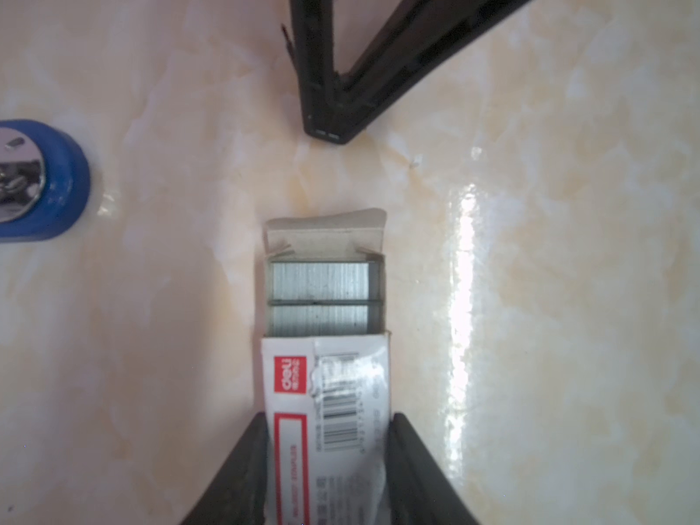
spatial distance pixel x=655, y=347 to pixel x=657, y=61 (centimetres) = 9.2
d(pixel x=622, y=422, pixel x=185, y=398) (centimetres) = 14.5
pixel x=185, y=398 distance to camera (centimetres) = 9.4
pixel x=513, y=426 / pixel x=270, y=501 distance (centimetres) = 7.9
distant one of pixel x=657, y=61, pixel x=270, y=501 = pixel x=657, y=61
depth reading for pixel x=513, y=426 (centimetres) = 10.1
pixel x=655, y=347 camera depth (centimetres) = 10.5
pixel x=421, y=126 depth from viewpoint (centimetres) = 10.3
